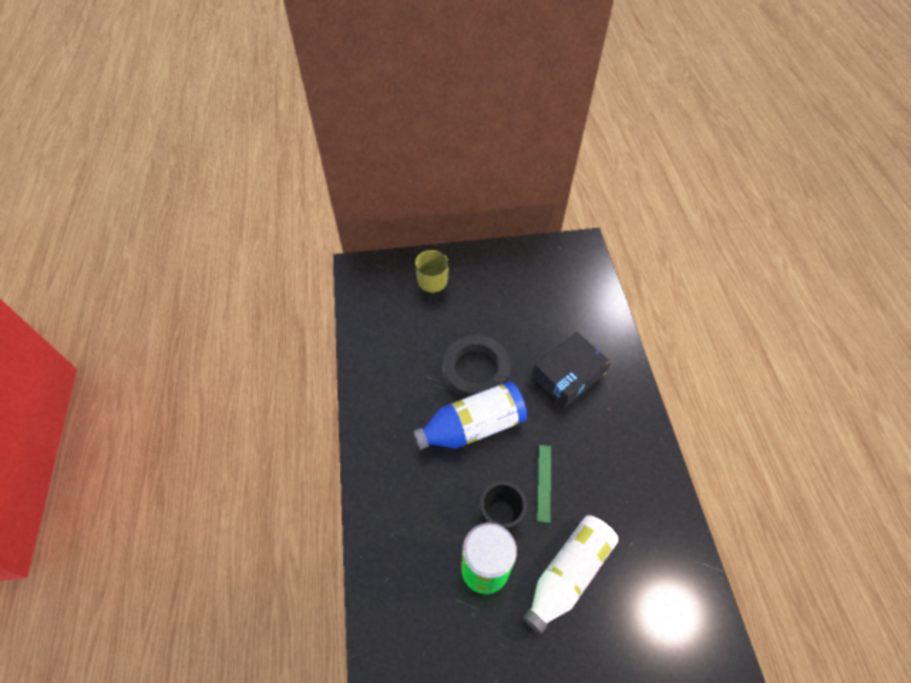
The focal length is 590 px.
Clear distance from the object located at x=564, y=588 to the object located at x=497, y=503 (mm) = 66
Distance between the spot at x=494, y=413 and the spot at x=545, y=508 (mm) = 159
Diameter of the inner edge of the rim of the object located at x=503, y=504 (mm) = 56
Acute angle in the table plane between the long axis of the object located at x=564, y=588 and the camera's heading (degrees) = 40
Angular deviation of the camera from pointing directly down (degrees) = 32
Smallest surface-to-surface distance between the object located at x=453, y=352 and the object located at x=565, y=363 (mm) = 38
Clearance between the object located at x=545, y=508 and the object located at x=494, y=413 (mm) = 44
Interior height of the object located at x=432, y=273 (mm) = 48
